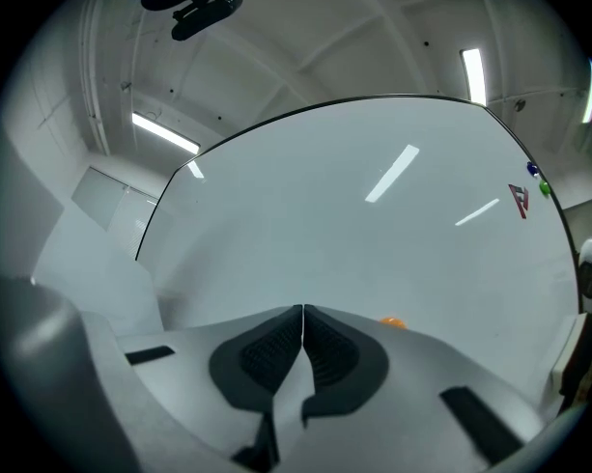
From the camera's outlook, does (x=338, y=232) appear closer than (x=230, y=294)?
Yes

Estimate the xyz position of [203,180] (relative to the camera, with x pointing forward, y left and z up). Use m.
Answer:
(0.364, 0.266, 0.157)

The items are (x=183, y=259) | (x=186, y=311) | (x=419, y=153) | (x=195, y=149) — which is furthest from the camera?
(x=195, y=149)

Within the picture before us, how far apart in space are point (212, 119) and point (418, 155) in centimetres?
340.6

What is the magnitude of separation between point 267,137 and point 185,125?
3306 mm

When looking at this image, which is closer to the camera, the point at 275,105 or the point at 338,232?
the point at 338,232

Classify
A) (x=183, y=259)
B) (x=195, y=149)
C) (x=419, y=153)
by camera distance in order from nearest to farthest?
(x=419, y=153) < (x=183, y=259) < (x=195, y=149)

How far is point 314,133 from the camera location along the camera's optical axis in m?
0.257

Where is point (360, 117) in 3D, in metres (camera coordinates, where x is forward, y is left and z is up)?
(0.234, -0.132, 0.248)

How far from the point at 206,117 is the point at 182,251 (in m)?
3.241

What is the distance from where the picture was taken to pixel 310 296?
0.143m

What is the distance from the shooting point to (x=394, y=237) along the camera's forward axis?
133 millimetres

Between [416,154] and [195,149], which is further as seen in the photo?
[195,149]

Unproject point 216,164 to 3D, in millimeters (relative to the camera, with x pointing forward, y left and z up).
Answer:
(373, 233, 209)

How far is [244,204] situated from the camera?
24.0cm

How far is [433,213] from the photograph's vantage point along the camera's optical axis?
0.407ft

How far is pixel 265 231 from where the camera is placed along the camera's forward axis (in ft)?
0.651

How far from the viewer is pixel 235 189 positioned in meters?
0.272

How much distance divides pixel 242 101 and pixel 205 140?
1143 millimetres

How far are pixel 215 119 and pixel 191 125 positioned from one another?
48.8 centimetres

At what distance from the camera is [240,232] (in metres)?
0.217

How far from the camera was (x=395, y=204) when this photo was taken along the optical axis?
0.477ft

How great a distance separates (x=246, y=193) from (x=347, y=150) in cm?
18.7
